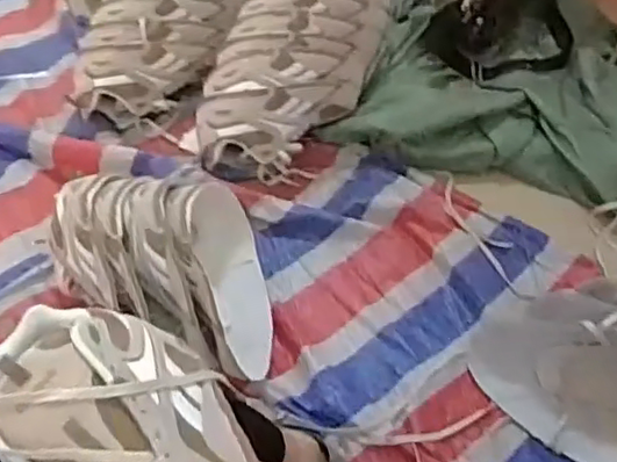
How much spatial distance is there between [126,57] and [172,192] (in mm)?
278

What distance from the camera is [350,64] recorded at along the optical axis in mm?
1153

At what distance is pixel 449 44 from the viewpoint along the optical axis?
3.869ft

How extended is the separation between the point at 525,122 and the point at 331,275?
376mm

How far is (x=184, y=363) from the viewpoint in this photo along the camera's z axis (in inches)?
23.04

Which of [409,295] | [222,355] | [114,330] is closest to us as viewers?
[114,330]

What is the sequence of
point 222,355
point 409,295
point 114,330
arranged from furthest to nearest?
point 409,295, point 222,355, point 114,330

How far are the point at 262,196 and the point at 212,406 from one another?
1.788 ft

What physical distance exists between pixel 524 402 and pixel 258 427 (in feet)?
1.193

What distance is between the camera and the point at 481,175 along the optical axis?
1137 mm

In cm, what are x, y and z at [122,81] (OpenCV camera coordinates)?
(-27.6, -22.3, 108.7)

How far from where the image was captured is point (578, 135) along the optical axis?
107.3cm

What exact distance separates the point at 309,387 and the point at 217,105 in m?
0.410

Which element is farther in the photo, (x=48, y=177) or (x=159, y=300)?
(x=48, y=177)

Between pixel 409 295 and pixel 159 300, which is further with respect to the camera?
pixel 409 295

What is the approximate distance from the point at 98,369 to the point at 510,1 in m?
1.029

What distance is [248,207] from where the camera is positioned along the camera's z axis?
1073 mm

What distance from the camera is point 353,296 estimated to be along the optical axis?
1002 mm

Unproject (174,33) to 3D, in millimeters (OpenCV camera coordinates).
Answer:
(-211, -314, 1151)

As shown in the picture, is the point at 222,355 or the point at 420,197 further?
the point at 420,197

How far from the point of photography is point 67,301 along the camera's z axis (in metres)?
0.981

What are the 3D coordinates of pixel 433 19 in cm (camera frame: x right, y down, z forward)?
(20.5, -34.6, 117.6)

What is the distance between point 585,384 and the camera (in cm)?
88.2
